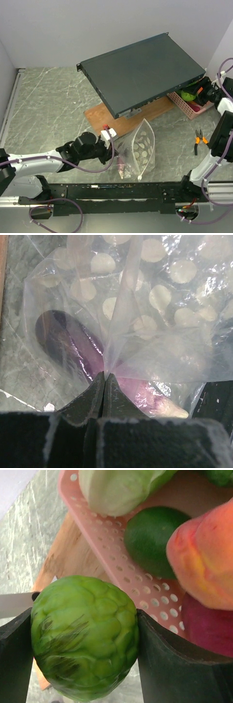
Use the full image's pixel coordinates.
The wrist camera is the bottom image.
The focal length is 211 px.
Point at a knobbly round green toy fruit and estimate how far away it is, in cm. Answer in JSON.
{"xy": [85, 611], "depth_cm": 10.5}
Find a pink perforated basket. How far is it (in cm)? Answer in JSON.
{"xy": [114, 547], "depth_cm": 22.8}
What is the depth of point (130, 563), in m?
0.22
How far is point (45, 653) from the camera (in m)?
0.10
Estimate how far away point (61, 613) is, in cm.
10.5
